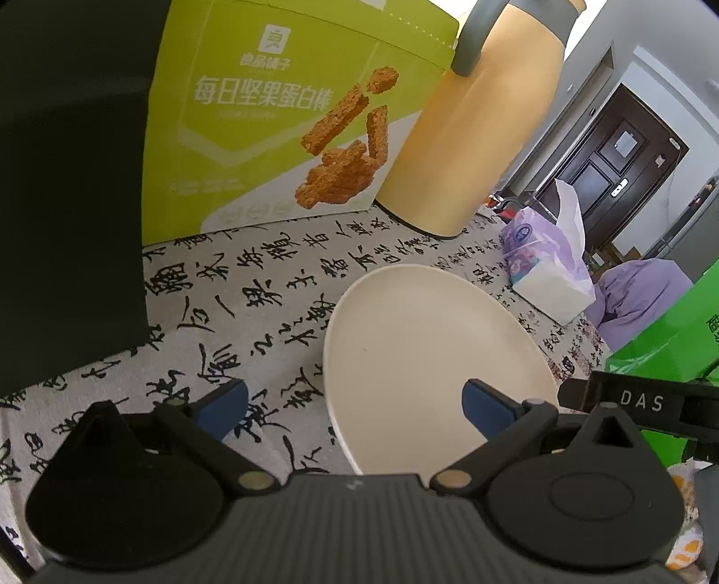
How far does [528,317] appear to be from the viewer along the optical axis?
349mm

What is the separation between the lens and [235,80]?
5.66 inches

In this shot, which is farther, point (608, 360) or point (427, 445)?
point (608, 360)

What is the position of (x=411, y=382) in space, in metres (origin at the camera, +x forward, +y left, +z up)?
(0.219, -0.035, -0.061)

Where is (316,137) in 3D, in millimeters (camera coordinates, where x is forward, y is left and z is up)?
(215, 30, 107)

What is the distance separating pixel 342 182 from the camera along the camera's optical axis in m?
0.27

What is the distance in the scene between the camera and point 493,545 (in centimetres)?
3.9

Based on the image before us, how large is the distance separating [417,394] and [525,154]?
3.27 meters

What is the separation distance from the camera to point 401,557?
3.9 cm

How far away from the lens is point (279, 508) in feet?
0.16

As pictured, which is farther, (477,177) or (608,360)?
(608,360)

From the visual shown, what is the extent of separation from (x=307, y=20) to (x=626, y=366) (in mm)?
477

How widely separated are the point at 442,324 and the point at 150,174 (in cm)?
23.8

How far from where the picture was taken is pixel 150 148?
0.14 meters

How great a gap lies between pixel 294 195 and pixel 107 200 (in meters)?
0.17

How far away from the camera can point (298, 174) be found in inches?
9.20

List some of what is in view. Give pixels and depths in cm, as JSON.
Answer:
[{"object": "cream plate", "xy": [428, 351], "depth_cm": 24.5}, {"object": "tablecloth", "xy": [252, 287], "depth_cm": 21.2}]

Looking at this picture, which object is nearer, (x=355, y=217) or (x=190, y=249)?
(x=190, y=249)
